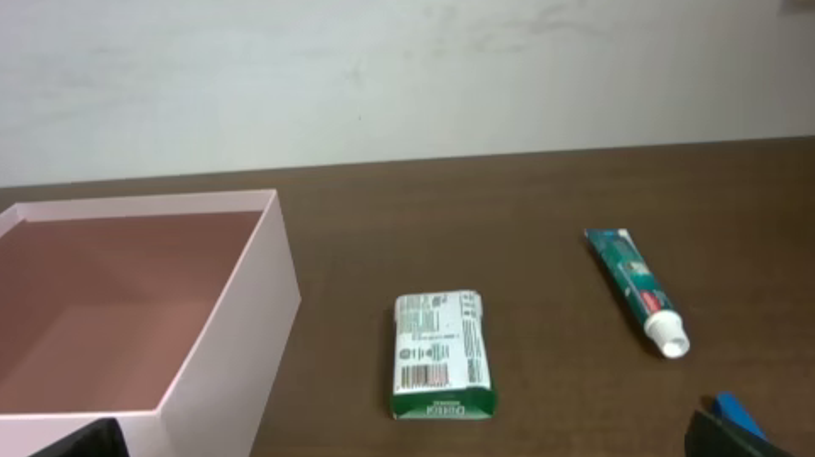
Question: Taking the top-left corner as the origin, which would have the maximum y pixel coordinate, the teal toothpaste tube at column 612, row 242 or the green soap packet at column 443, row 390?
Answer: the green soap packet

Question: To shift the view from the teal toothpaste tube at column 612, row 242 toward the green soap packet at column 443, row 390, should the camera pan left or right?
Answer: left

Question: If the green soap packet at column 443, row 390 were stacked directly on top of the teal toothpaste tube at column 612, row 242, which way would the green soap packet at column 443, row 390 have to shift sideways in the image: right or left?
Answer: right

